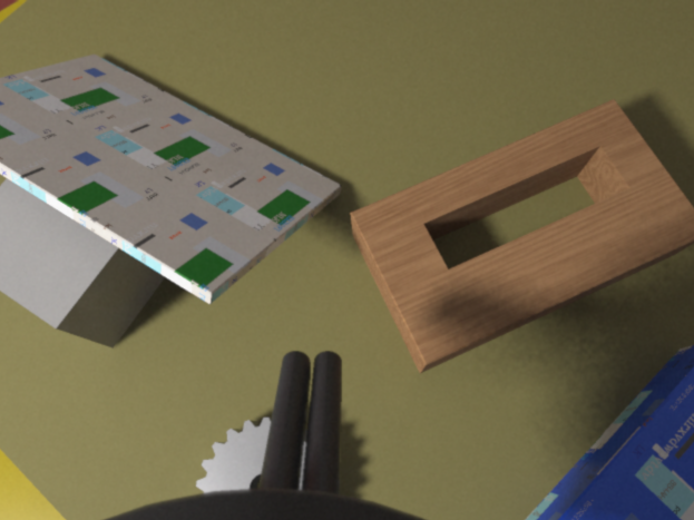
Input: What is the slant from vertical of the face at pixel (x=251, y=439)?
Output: Approx. 90 degrees.
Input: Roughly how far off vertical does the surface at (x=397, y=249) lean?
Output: Approx. 90 degrees.
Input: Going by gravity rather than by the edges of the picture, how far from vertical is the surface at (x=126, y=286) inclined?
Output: Approx. 0 degrees.
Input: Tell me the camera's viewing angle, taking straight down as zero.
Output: Approx. 19 degrees.
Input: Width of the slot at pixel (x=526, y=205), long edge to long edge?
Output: Approx. 0.02 m.
